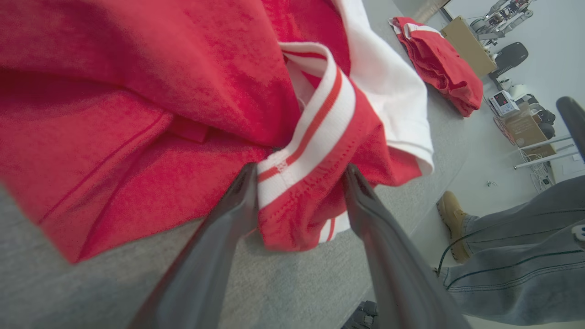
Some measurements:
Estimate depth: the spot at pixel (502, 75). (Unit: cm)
Approximately 289.1 centimetres

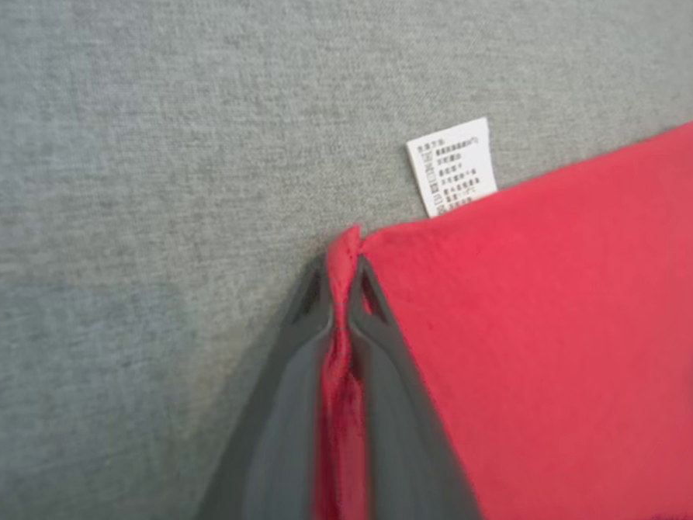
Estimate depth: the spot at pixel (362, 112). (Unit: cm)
Approximately 10.2 centimetres

